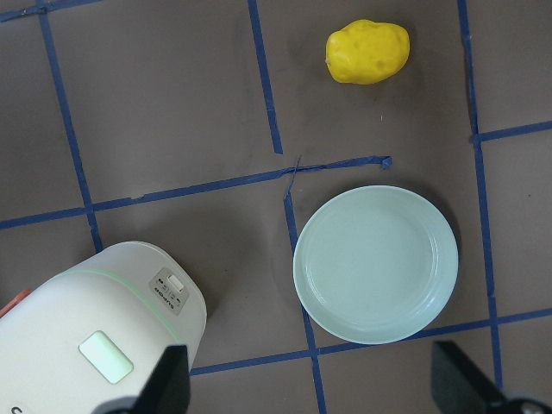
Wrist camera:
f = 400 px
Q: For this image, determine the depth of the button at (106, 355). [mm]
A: 328
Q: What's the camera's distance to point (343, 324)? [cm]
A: 50.1
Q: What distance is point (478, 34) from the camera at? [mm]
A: 459
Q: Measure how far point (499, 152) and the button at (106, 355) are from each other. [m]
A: 0.472
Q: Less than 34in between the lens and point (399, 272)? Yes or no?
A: Yes
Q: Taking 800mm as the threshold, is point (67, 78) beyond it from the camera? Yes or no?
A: No
